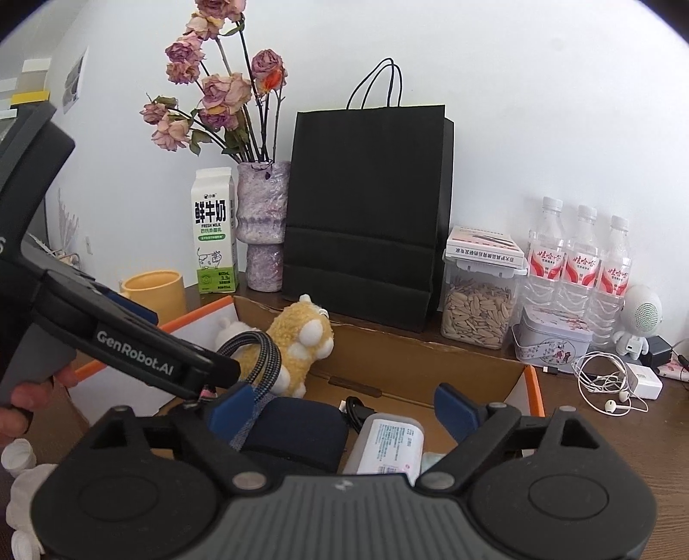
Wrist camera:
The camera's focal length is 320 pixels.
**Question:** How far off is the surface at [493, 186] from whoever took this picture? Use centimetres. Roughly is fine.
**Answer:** 45 centimetres

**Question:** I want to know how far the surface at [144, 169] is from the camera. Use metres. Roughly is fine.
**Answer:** 0.83 metres

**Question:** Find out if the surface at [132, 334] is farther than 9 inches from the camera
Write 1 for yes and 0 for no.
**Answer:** 0

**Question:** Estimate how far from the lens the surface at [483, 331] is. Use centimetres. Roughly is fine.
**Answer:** 42 centimetres

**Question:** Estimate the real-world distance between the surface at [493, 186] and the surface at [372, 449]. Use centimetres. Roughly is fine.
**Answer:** 46 centimetres

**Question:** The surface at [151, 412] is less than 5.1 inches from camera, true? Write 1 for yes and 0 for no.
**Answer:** 0

